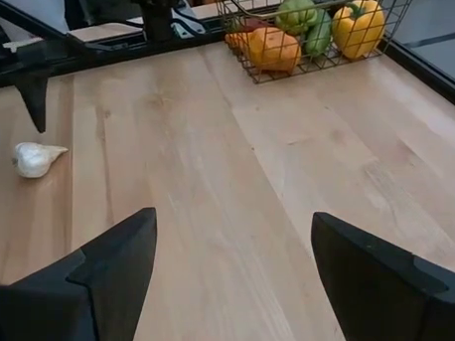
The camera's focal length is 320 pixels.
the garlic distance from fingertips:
366 millimeters
